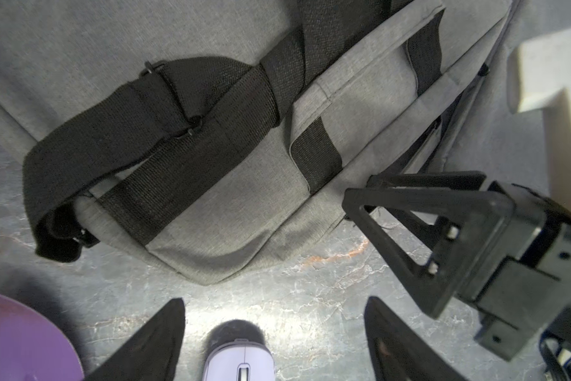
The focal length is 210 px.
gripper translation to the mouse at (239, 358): Left by 2.2 cm, down by 10.2 cm, forward by 3.3 cm.
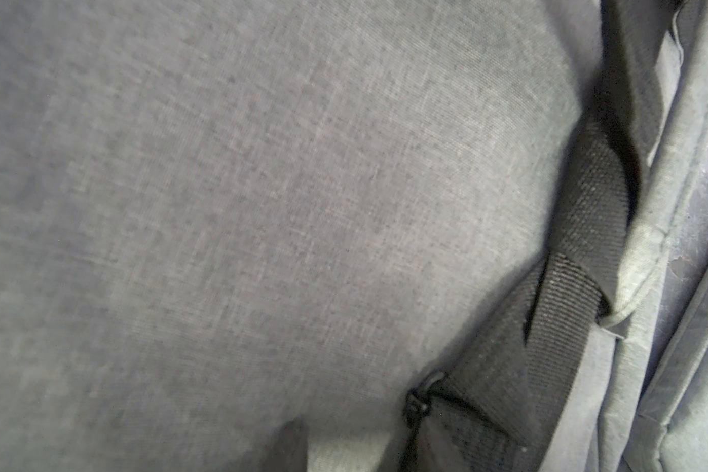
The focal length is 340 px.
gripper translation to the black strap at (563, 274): Right by 7.4 cm, up by 2.7 cm, forward by 3.9 cm.
